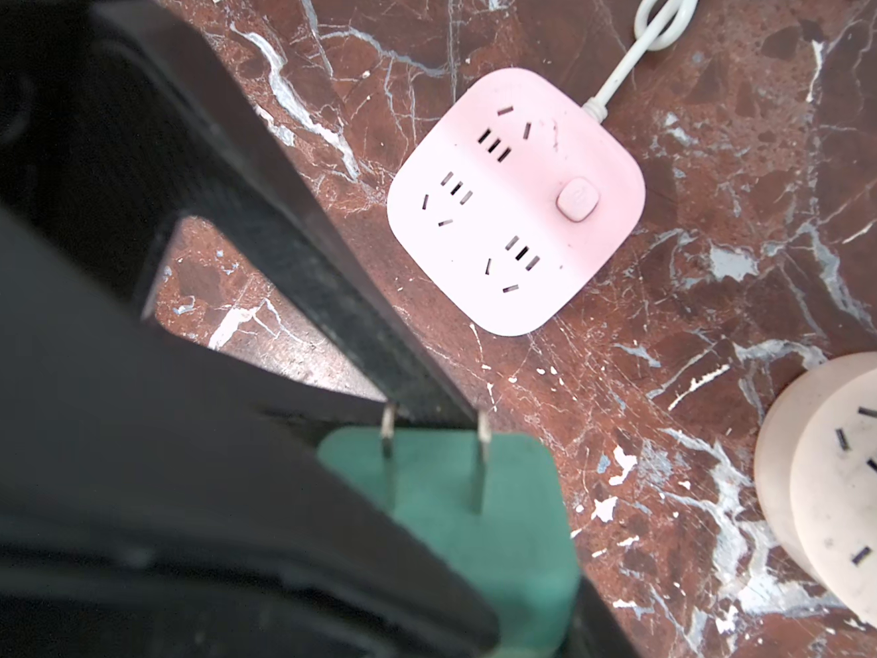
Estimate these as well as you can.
Range to the round beige power strip at (x=875, y=484)?
Options: 170 mm | 43 mm | 22 mm | 86 mm
170 mm
If I'm looking through this camera, how far away is the pink square power strip at (x=517, y=189)?
Options: 204 mm | 443 mm | 94 mm
204 mm
the depth at the green two-pronged plug?
Options: 69 mm | 49 mm
69 mm
Does the pink square power strip at (x=517, y=189) measure less than 70 mm from side to side?
Options: No | Yes
No
how far apart the round beige power strip at (x=875, y=484) and the green two-pronged plug at (x=468, y=487)
Options: 92 mm | 198 mm | 43 mm | 20 mm
198 mm
